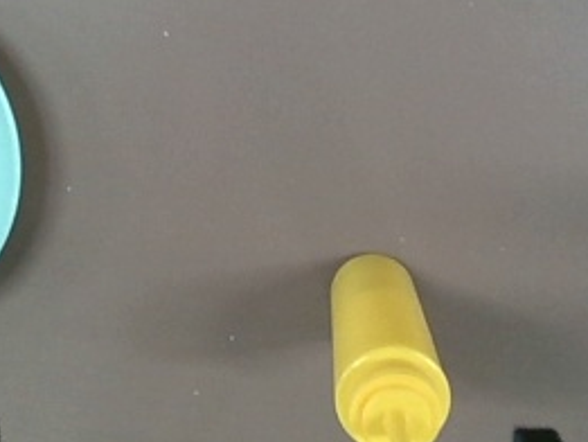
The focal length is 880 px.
The direct distance between the surface at column 102, row 280 and the surface at column 568, row 98 works out to 28.1 cm.
From the lens, the surface at column 102, row 280 is about 50.8 cm away.
The surface at column 573, row 427 is at a depth of 52.3 cm.
The depth at the surface at column 568, row 98 is 47.0 cm.
The distance from the camera to the surface at column 32, row 25 is 46.9 cm.
Going straight from the surface at column 462, row 177 to the surface at column 289, row 113 covers 10.3 cm.
